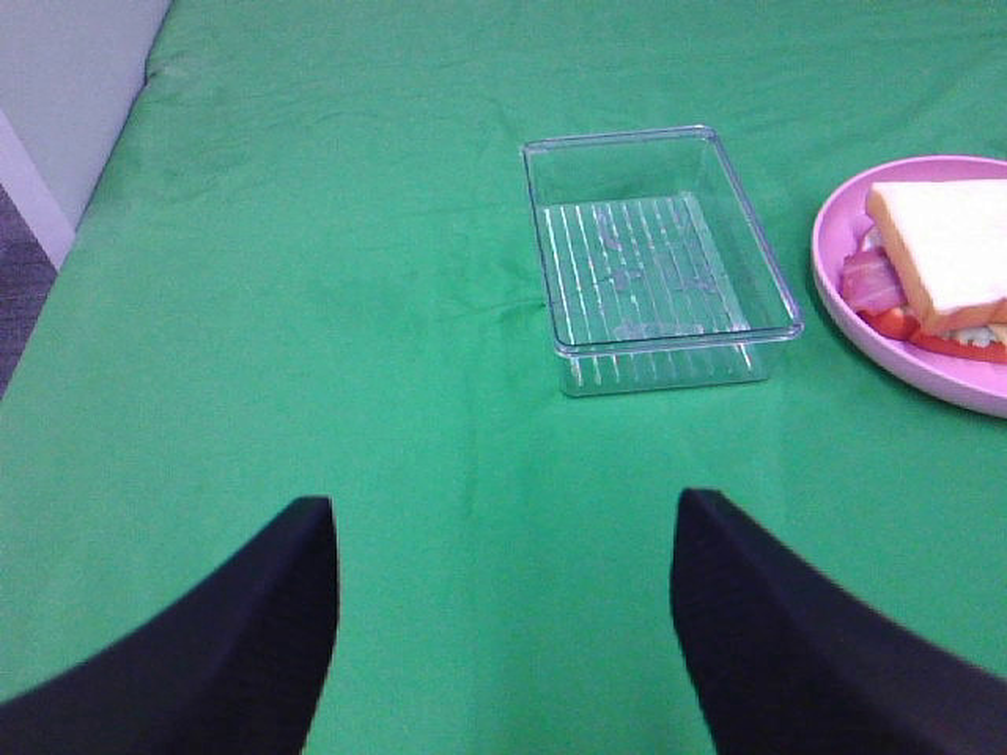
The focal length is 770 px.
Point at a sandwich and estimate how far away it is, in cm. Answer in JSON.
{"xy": [924, 279], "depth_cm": 42.5}
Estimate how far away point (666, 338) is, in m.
0.411
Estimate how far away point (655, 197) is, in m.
0.561
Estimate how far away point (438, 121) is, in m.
0.633
